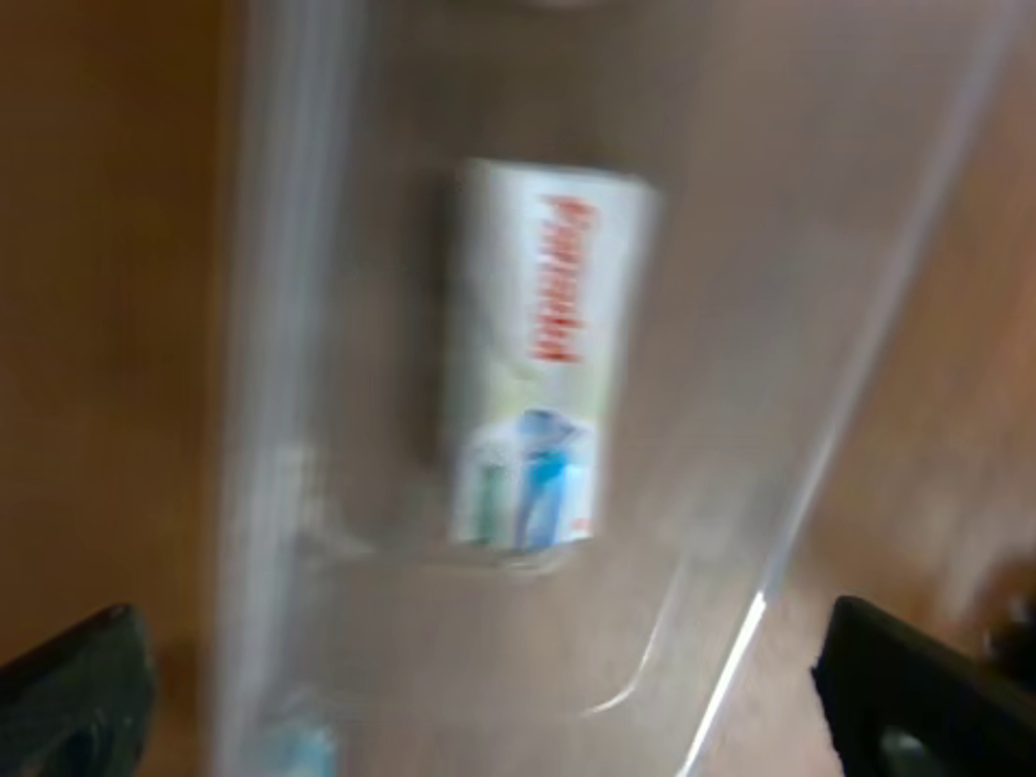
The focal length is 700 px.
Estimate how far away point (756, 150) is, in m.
0.24
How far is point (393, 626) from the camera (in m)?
0.29
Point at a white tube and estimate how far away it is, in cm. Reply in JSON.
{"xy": [555, 219], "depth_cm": 20.6}
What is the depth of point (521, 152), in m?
0.23
